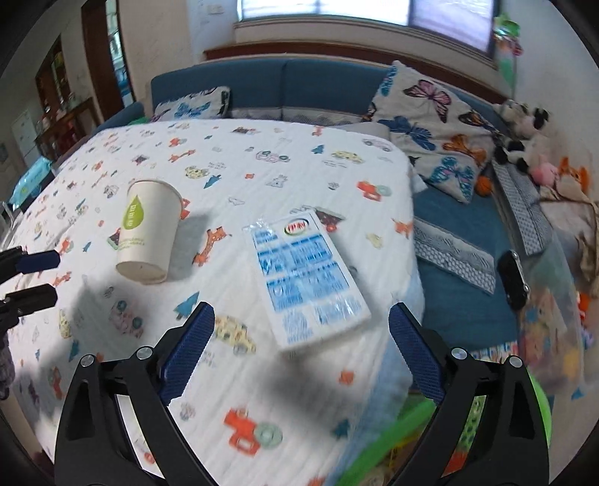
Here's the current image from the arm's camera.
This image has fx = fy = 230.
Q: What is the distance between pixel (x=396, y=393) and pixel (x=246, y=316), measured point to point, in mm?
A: 137 mm
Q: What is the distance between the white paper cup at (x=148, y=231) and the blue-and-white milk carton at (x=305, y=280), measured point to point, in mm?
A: 141 mm
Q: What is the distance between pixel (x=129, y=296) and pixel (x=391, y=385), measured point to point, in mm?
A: 254 mm
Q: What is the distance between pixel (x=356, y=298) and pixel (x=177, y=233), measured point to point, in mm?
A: 204 mm
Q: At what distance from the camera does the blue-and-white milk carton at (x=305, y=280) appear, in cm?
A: 15.5 cm
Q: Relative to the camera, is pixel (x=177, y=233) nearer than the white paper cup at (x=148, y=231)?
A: no
